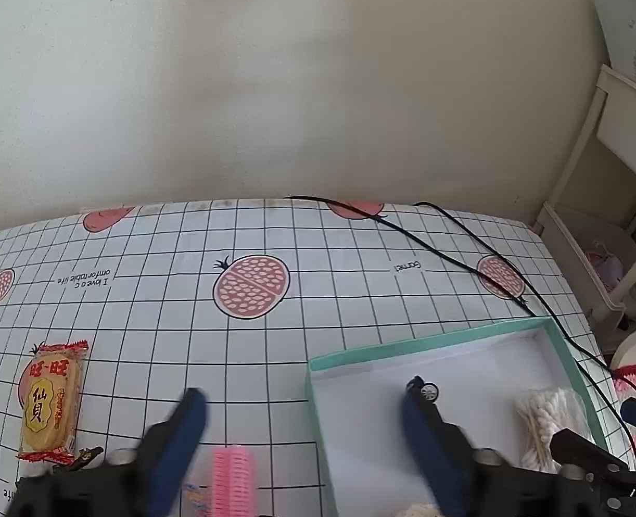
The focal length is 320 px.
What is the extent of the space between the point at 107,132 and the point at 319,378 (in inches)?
15.43

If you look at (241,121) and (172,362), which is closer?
(172,362)

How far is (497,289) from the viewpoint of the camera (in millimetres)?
292

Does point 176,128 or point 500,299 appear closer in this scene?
point 500,299

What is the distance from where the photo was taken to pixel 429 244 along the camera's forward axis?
32.5 centimetres

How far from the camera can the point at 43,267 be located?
0.844 feet

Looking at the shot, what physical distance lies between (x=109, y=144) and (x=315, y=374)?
387 mm

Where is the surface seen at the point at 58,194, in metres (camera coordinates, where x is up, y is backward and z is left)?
(0.118, -0.366, 0.391)

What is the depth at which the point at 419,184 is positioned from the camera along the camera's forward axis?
440mm

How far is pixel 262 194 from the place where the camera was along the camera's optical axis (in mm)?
432

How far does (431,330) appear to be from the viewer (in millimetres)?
248

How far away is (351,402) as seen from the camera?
19.6cm

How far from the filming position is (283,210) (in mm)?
335

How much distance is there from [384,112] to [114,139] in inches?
13.57

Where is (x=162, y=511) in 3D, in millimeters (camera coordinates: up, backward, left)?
(-62, -55, 39)

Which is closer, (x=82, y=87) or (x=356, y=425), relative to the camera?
(x=356, y=425)

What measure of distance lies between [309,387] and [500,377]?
0.16m

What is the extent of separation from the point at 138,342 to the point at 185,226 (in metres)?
0.14

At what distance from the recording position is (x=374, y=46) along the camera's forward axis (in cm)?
30.3

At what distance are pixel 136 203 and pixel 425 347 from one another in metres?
0.42

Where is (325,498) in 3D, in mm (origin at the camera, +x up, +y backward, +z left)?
(-142, -152, -6)
